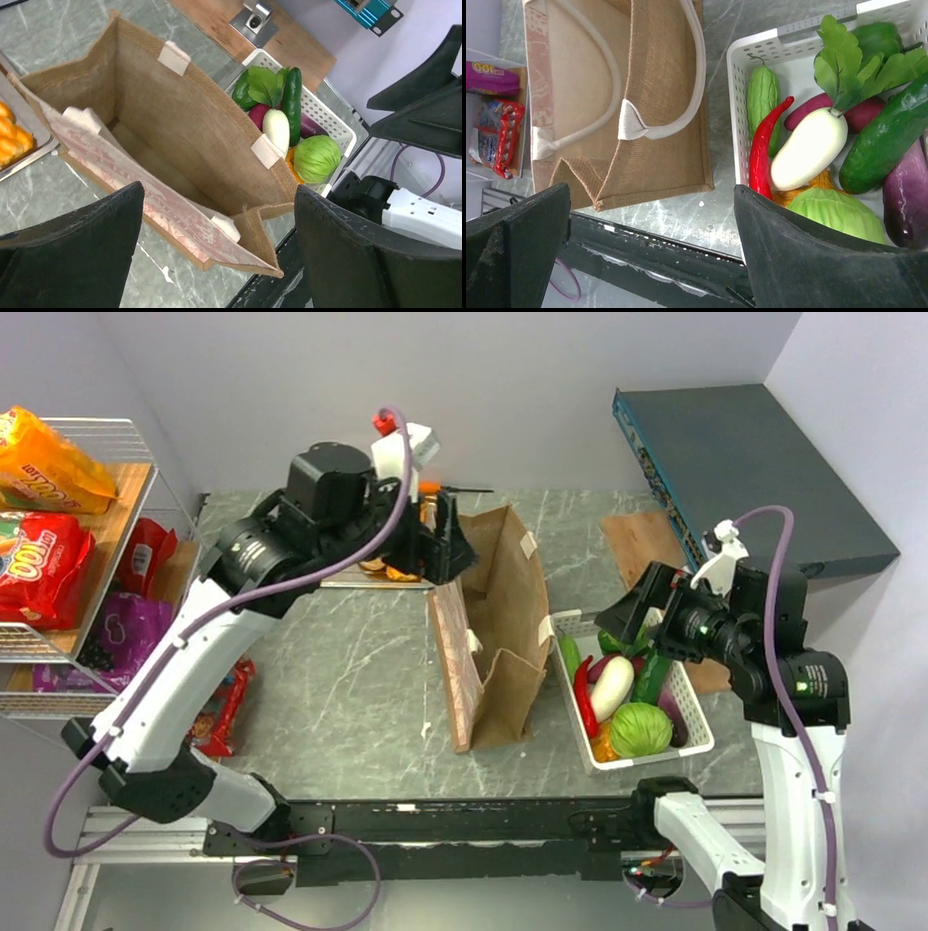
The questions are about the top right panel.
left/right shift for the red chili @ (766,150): Right: 0.142 m.
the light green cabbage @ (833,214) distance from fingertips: 0.223 m.
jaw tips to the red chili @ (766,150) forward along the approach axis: 0.154 m.
